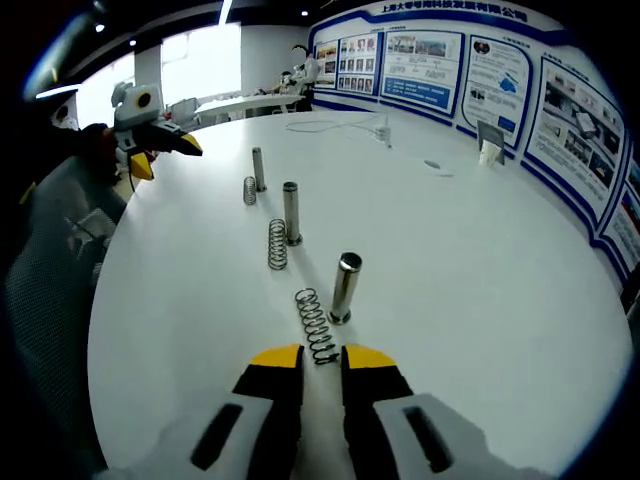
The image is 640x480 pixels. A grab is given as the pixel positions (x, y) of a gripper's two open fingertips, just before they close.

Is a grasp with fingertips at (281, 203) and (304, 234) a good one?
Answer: Yes

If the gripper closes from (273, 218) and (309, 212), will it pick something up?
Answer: Yes

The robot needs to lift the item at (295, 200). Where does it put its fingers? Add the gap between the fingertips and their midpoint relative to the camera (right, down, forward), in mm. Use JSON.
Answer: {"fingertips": [[272, 218], [310, 212]], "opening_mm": 33, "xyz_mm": [-27, -25, 176]}

